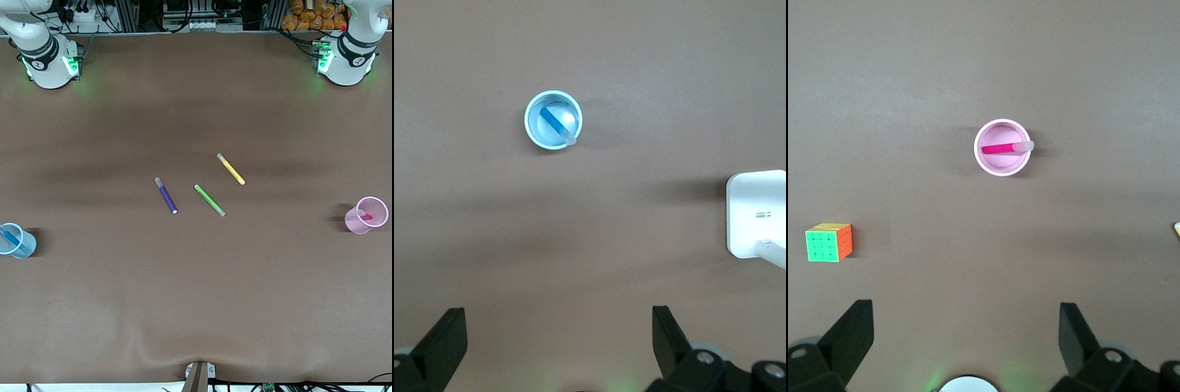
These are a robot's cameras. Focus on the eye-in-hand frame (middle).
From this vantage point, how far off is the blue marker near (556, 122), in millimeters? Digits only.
522
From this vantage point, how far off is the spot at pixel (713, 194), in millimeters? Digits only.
615
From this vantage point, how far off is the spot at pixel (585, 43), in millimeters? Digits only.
557
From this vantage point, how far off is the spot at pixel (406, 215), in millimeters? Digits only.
601
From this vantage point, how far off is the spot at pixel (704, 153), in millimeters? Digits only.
600
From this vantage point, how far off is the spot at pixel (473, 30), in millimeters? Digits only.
546
